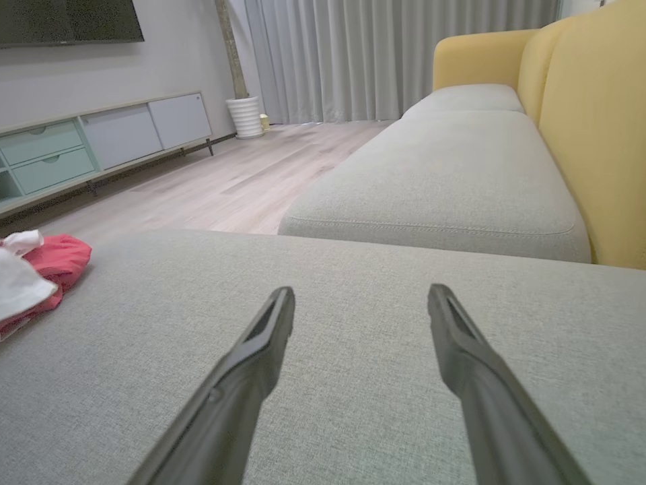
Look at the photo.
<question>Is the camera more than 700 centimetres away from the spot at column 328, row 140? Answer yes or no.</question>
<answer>no</answer>
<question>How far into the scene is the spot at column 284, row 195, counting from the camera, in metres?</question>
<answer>1.838 metres</answer>
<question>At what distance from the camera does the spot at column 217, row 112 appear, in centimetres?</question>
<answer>344.7 centimetres</answer>
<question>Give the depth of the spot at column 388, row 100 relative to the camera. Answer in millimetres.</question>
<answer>3615 millimetres</answer>
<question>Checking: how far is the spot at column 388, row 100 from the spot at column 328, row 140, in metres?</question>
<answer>1.082 metres</answer>
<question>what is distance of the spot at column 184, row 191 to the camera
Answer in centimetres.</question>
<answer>213.5 centimetres</answer>
